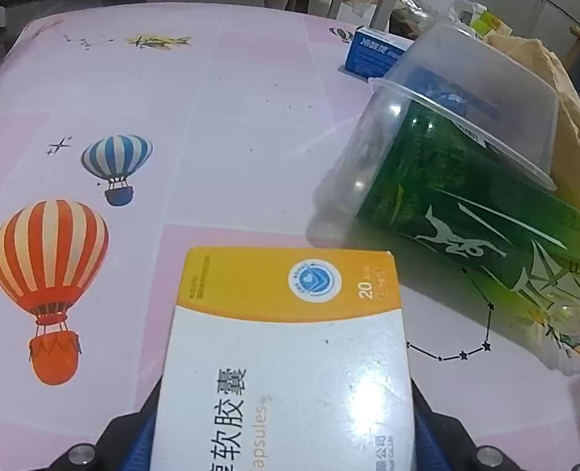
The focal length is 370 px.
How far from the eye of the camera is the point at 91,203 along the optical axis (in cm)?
16.9

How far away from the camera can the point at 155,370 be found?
12.3cm

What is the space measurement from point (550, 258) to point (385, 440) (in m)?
0.124

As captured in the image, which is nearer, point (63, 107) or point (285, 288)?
point (285, 288)

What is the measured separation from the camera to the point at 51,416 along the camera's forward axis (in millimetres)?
101

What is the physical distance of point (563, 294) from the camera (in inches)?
5.76

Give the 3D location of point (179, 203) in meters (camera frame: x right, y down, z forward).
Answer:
(-0.056, -0.017, 0.181)

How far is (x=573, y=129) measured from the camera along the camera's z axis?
15.1cm

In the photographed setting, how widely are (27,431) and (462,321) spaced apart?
0.657 ft

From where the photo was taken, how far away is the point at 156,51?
0.304m

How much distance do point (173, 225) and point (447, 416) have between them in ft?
0.463

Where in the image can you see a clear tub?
[471, 81]

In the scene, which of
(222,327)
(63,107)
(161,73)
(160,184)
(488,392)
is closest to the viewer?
(222,327)

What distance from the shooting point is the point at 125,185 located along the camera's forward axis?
182mm

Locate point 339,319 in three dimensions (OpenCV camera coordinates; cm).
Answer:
(1.4, 2.4, 10.4)

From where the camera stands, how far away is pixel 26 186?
0.168 meters

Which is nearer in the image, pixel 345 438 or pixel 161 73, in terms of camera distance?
pixel 345 438

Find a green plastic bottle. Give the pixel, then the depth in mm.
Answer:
(459, 212), 152 mm

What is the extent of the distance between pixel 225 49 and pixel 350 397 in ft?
1.096

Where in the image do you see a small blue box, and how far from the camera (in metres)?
(372, 50), 0.314 metres

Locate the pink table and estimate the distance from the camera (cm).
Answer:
(219, 99), 25.6 cm
